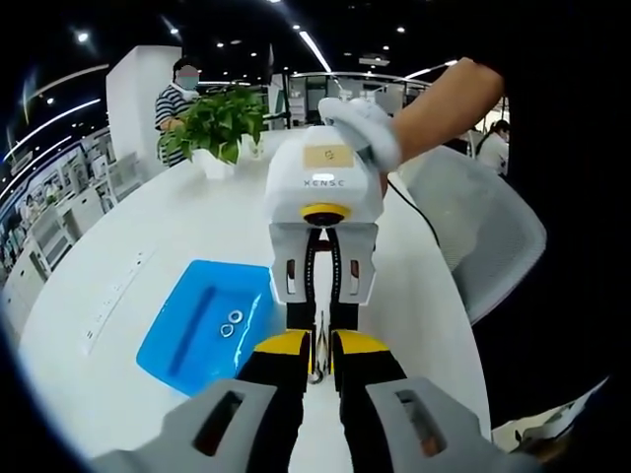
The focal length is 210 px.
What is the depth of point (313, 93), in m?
4.970
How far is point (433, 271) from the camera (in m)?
0.295
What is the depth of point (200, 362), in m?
0.181
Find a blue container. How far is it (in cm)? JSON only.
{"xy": [184, 350], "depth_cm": 18.8}
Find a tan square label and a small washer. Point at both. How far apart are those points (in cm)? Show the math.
Tan square label: pixel (327, 155), depth ~ 9.9 cm
Small washer: pixel (235, 317), depth ~ 23.6 cm
Gap in the image plane ~ 18.3 cm
Depth gap = 23.6 - 9.9 = 13.7 cm
Straight-line distance = sqrt(gap in the image plane**2 + depth gap**2) = sqrt(18.3**2 + 13.7**2) = 22.9 cm
